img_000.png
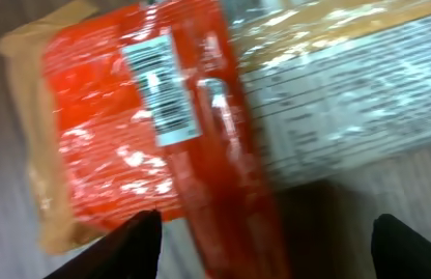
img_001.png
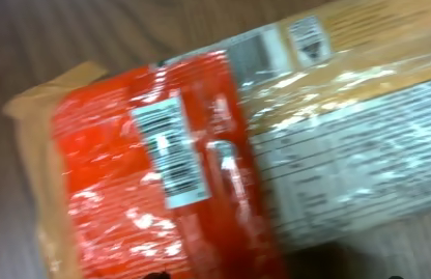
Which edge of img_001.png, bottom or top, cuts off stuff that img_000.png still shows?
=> Bottom.
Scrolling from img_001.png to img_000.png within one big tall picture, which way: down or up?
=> Down.
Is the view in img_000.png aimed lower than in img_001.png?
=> Yes.
